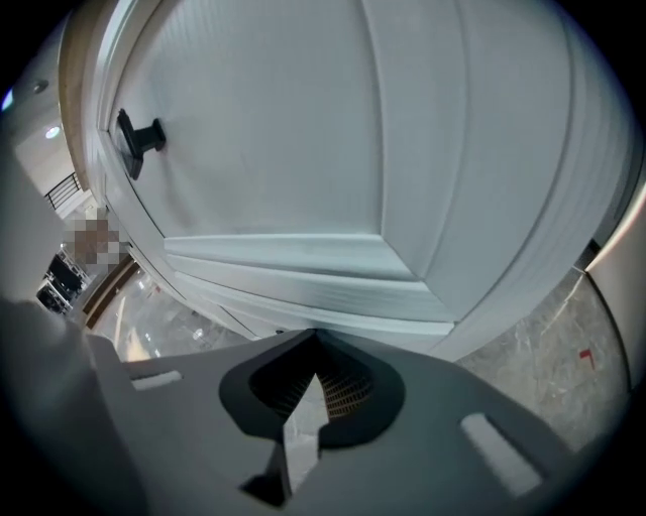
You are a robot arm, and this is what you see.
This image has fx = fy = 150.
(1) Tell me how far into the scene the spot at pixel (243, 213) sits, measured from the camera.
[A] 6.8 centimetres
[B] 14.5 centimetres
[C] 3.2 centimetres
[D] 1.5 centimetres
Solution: [A] 6.8 centimetres
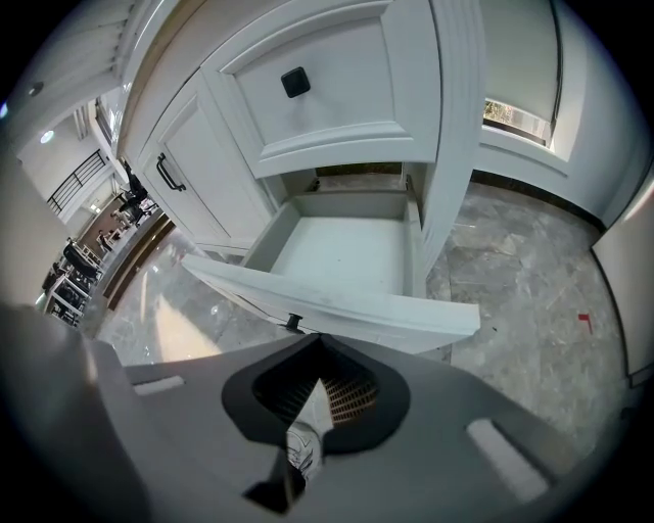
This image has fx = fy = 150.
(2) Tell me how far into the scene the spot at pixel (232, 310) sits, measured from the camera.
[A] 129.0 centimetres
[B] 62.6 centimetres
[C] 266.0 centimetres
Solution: [B] 62.6 centimetres
